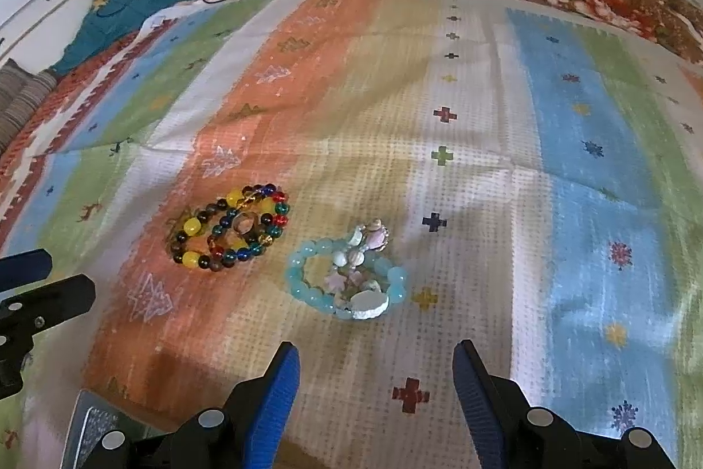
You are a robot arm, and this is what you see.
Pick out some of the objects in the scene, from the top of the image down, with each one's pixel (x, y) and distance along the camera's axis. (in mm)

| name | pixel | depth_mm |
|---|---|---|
| multicolored bead bracelet | [258, 214] | 249 |
| multicolored bead bracelet | [361, 283] | 218 |

